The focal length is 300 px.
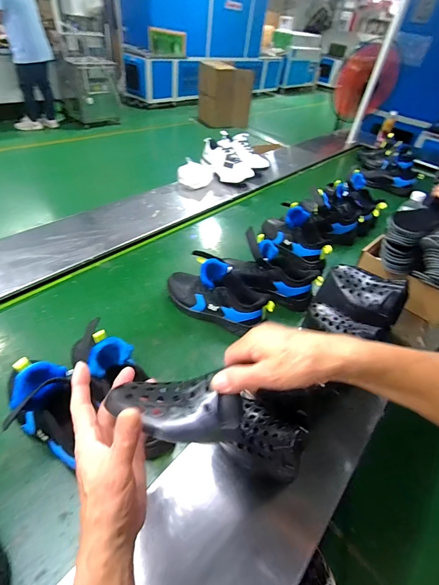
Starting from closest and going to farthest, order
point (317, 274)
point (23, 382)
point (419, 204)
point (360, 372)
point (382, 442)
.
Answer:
point (360, 372), point (23, 382), point (317, 274), point (419, 204), point (382, 442)

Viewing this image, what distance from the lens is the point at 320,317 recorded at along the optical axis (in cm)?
58.8

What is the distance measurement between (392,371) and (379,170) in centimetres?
180.0

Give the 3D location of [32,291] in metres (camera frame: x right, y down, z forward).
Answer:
(-0.474, -0.002, 0.765)

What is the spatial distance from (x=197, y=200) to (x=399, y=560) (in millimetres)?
1472

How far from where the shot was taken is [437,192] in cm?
132.2

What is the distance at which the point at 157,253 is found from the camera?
97.3 centimetres

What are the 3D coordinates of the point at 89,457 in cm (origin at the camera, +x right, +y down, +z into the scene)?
(-12.4, 15.8, 28.7)

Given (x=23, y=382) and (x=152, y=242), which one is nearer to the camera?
(x=23, y=382)

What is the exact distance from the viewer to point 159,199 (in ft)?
3.851

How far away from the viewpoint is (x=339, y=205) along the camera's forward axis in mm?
1192

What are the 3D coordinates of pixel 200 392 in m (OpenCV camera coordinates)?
(-0.019, 0.104, 0.314)

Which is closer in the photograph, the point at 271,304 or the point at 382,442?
the point at 271,304

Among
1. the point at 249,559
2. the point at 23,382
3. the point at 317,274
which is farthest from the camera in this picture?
the point at 317,274

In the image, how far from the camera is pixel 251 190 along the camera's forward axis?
4.598 ft

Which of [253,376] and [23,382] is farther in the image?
[23,382]

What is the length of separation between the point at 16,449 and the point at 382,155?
215.0 cm

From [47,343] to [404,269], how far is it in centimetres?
90.3

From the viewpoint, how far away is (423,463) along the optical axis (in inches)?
46.52

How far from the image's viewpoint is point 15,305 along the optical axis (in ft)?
2.379

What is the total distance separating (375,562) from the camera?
3.411ft

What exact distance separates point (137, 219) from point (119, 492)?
0.910 meters

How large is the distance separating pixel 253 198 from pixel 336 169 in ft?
3.659
